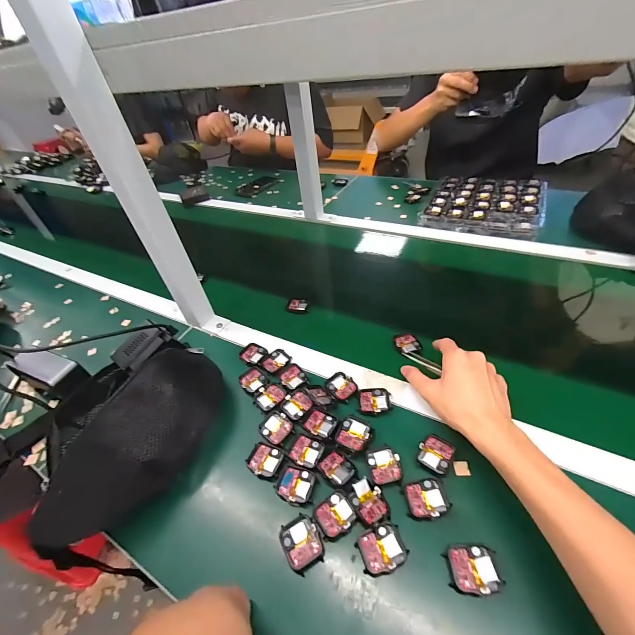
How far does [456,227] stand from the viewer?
745 mm

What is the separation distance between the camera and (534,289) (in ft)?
4.00

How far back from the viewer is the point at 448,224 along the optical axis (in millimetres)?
748

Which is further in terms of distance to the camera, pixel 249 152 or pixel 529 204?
pixel 249 152

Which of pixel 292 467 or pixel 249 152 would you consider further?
pixel 249 152

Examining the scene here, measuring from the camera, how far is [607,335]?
126.6 centimetres

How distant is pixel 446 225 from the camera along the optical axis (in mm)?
752

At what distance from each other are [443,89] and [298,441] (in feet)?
2.77

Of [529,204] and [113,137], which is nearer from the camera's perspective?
[113,137]

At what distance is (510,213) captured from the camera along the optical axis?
0.74 m

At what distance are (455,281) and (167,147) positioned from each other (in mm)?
1259

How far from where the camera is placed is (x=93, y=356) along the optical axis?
1.983ft

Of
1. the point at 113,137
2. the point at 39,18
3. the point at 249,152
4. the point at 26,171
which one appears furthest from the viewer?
the point at 26,171

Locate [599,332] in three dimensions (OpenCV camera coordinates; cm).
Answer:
(112.0, 6.0, 127.7)

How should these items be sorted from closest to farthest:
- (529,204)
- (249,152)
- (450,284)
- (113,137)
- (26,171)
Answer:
(113,137), (529,204), (450,284), (249,152), (26,171)

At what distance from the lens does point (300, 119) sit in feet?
2.31

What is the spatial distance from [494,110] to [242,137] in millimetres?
810

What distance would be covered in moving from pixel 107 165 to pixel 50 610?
1312 mm

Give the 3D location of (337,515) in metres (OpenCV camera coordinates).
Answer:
(0.022, 0.216, 0.351)

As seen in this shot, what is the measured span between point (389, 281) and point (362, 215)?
23.5 centimetres

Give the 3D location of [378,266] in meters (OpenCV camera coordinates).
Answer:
(0.196, -0.163, 1.028)

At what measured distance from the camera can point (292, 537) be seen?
0.34 metres

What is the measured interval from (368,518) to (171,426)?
26.9 centimetres
